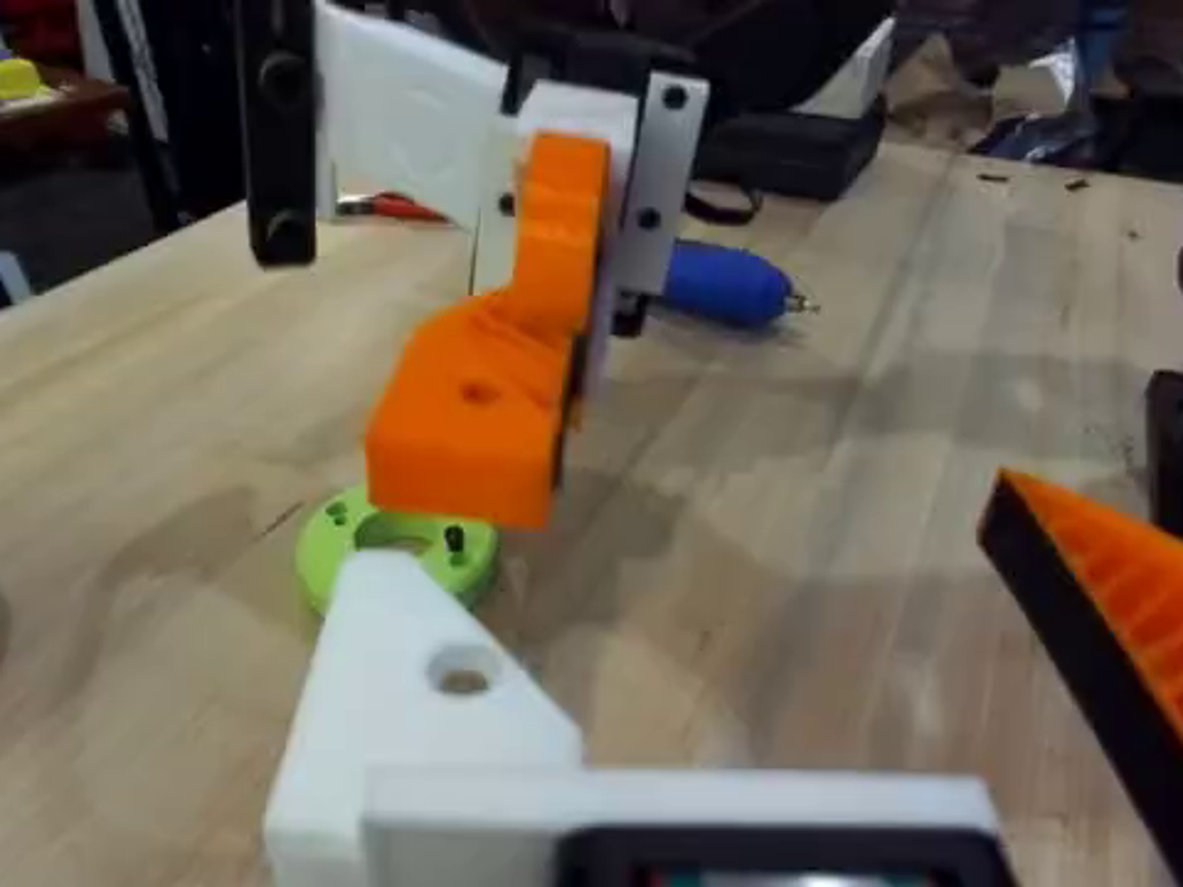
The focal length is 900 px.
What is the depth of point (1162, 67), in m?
1.50
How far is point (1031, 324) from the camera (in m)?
0.60
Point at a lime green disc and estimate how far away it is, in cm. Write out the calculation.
Pixel: (348, 526)
Edge pixels: (296, 552), (495, 542)
Size in the image = sqrt((495 - 296)^2 + (552 - 542)^2) = 199 px
True size: about 8.7 cm
Depth = focal length * true size / size in the image = 900 * 8.7 / 199 = 39.3 cm
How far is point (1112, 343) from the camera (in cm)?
57.8
